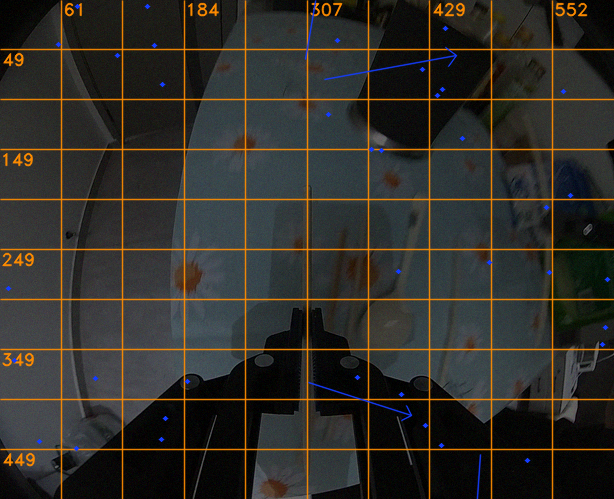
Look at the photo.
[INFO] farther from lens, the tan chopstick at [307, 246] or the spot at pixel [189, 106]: The spot at pixel [189, 106]
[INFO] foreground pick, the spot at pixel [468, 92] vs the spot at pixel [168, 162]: The spot at pixel [468, 92]
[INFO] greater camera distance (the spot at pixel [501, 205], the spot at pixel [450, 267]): The spot at pixel [501, 205]
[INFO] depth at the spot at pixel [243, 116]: 8.6 inches
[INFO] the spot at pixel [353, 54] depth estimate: 12.3 inches
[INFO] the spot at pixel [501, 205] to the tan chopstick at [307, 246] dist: 12.0 inches
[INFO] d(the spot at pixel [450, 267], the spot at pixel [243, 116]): 10.4 inches
